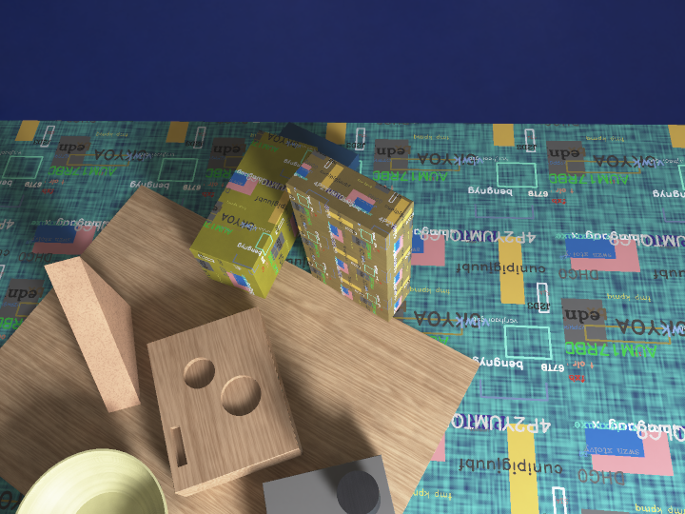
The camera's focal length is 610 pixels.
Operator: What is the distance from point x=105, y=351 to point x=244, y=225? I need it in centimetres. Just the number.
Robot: 22.8
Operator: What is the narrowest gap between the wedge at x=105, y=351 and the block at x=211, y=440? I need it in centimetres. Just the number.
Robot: 2.9
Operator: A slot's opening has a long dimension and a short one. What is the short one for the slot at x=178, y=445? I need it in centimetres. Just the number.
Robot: 1.1
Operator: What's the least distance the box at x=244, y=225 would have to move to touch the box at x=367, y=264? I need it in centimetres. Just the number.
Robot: 4.6
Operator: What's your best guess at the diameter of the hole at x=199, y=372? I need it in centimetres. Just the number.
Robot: 3.9
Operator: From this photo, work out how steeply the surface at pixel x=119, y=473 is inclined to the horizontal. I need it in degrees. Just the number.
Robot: 42
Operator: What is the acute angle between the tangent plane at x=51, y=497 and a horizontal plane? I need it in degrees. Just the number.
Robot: 47
